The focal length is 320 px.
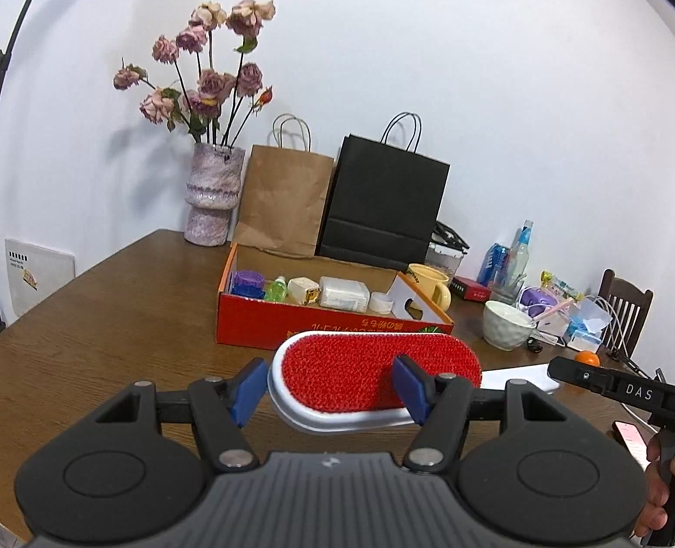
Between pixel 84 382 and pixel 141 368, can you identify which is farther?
pixel 141 368

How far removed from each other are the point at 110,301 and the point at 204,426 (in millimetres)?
439

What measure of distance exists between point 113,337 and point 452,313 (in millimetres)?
664

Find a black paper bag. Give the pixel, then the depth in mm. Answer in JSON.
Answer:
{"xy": [380, 203], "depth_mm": 725}

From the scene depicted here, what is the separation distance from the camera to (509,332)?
0.545 metres

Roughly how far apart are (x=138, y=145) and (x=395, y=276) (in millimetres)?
761

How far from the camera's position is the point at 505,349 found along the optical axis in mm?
569

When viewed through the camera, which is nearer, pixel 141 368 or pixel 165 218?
pixel 141 368

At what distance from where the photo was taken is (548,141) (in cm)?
79.4

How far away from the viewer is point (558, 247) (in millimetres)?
915

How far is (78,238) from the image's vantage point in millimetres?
784

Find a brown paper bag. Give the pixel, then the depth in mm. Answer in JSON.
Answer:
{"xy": [281, 203], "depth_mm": 749}

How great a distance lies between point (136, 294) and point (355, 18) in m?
0.822

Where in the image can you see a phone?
(632, 437)

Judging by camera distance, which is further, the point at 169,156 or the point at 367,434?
the point at 169,156

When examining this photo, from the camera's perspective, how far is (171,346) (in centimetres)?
34.6

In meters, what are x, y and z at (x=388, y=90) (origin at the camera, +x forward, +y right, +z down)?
(0.734, 0.133, -0.474)

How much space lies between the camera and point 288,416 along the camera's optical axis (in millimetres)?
135

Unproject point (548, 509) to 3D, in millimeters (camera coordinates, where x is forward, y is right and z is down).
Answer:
(36, 38, 41)

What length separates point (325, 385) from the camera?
14.4 cm

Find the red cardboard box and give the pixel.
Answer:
(326, 324)
